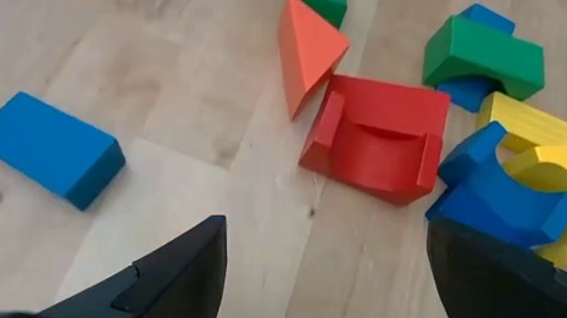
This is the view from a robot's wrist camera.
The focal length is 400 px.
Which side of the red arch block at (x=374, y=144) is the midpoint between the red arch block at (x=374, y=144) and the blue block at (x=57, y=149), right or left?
left
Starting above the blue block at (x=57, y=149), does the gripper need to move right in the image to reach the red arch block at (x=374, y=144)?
yes
